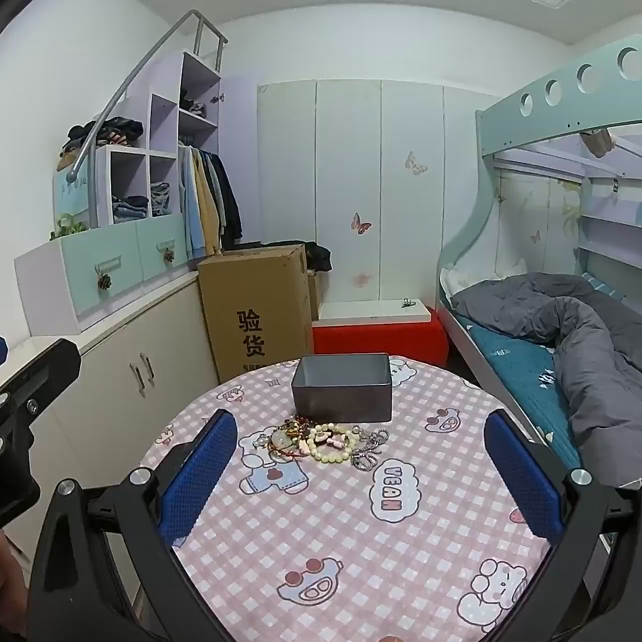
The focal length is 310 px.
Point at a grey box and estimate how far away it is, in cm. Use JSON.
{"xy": [334, 387], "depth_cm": 42.5}
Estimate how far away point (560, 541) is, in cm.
4.2
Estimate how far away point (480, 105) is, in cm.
152.9
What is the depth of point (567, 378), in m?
0.802
